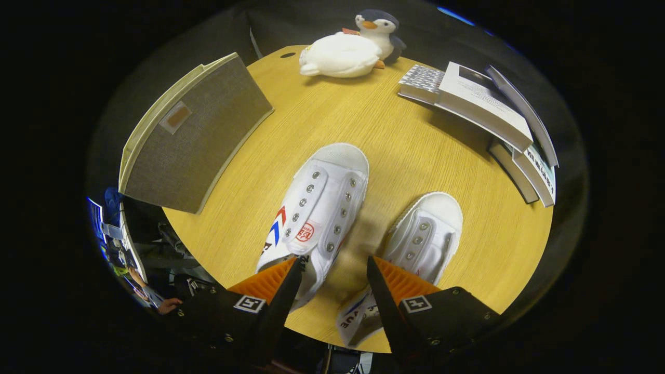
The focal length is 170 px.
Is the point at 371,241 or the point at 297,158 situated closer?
the point at 371,241

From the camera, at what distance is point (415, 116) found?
25.0 centimetres

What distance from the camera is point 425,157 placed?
0.23m

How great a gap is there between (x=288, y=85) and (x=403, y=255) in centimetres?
42.4

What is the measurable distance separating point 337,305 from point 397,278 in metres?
0.13

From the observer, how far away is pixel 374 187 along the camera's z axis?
21.6 centimetres

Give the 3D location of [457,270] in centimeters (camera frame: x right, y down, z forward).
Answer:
(17.1, 12.4, 17.1)

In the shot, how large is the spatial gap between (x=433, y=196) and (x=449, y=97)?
0.518 ft

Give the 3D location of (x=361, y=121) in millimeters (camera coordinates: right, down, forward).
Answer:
(39, -133, 251)

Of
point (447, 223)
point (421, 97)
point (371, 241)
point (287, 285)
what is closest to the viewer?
point (287, 285)

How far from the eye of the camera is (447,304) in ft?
0.17

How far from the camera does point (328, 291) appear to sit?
17.9cm

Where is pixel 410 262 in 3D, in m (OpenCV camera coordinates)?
(0.070, 0.074, 0.140)

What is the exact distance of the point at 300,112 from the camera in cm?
26.7

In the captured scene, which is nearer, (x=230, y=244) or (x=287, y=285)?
(x=287, y=285)

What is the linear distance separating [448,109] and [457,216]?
0.17 meters

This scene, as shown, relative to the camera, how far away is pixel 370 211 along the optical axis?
20.7cm

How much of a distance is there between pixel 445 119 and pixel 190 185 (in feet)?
1.49

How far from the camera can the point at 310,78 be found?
30.6 centimetres

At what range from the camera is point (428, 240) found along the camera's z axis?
143mm

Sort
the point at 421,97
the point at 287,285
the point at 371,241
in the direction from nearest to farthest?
the point at 287,285, the point at 371,241, the point at 421,97

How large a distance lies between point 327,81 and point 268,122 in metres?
0.17

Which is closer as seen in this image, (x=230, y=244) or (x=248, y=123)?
(x=230, y=244)
